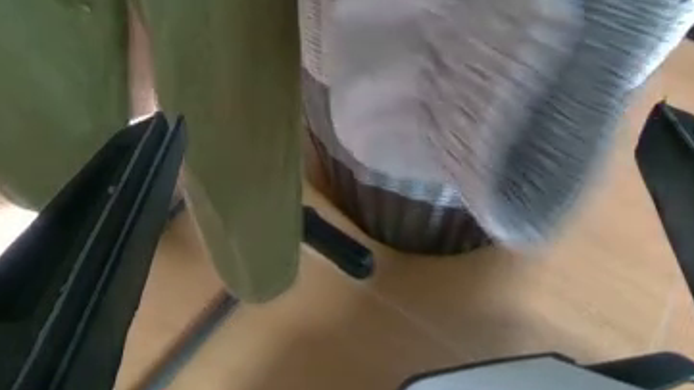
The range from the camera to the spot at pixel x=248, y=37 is 0.38 m.
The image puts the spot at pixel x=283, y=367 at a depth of 0.85 m.
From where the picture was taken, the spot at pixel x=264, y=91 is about 0.43 m away.
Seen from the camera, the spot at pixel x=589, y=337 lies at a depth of 0.90 m.
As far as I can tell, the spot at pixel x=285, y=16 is 0.39 m from the camera.
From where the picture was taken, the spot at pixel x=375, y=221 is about 0.88 m away.
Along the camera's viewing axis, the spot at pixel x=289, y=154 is 0.51 m out.
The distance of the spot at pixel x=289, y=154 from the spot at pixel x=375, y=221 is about 0.39 m.
